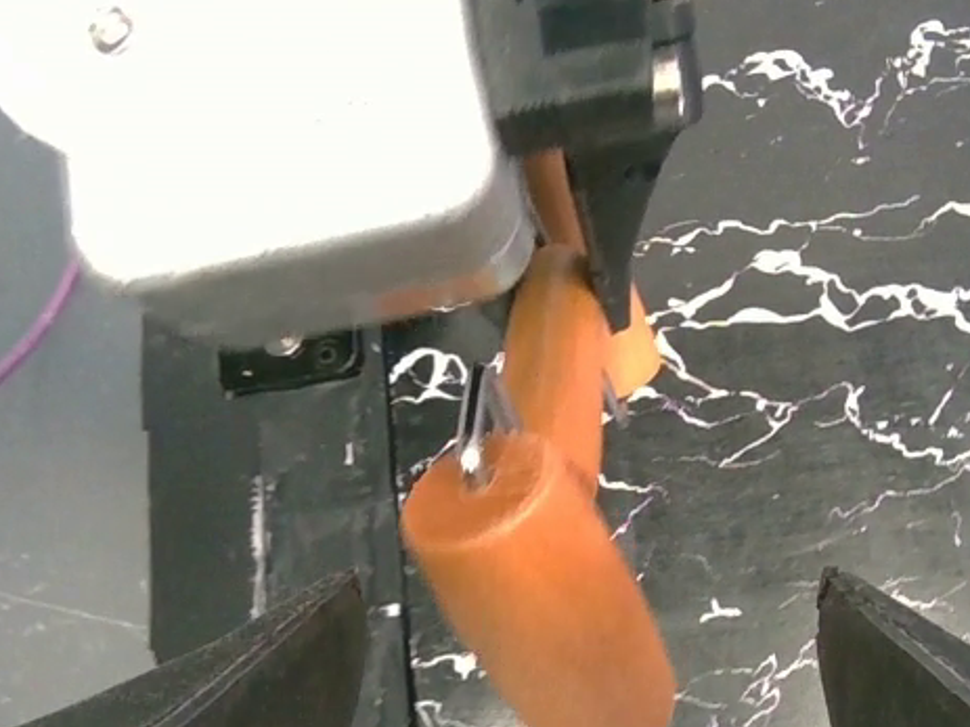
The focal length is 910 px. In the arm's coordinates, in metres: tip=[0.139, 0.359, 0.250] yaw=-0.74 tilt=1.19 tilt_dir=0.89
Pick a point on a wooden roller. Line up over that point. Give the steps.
Wooden roller: at (528, 575)
Spot straight below the gripper: (552, 582)
Offset right in the image ≈ 0.000 m
Offset up in the image ≈ -0.003 m
Image right, in the arm's axes = (cos(yaw), sin(yaw)) = (cos(-0.74), sin(-0.74)) = (0.738, -0.674)
Image up, in the arm's axes = (-sin(yaw), cos(yaw)) = (0.674, 0.738)
Move = offset right · image right + offset up · image up = 0.000 · (0.738, -0.674) + (-0.003) · (0.674, 0.738) = (-0.002, -0.002) m
New position = tip + move = (0.139, 0.359) + (-0.002, -0.002) = (0.137, 0.357) m
Length of the move = √((-0.002)² + (-0.002)²) = 0.003 m
Lined up before the move (within 0.02 m)? 0.003 < 0.02, so yes
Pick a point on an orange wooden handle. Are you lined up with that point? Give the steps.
Orange wooden handle: at (558, 338)
Spot straight below the gripper: (552, 582)
Offset right in the image ≈ -0.006 m
Offset up in the image ≈ 0.061 m
Image right, in the arm's axes = (cos(yaw), sin(yaw)) = (cos(-0.74), sin(-0.74)) = (0.738, -0.674)
Image up, in the arm's axes = (-sin(yaw), cos(yaw)) = (0.674, 0.738)
Move = offset right · image right + offset up · image up = -0.006 · (0.738, -0.674) + 0.061 · (0.674, 0.738) = (0.037, 0.049) m
New position = tip + move = (0.139, 0.359) + (0.037, 0.049) = (0.176, 0.408) m
Length of the move = √(0.037² + 0.049²) = 0.061 m
Lined up (within 0.02 m)? 0.061 ≥ 0.02, so no
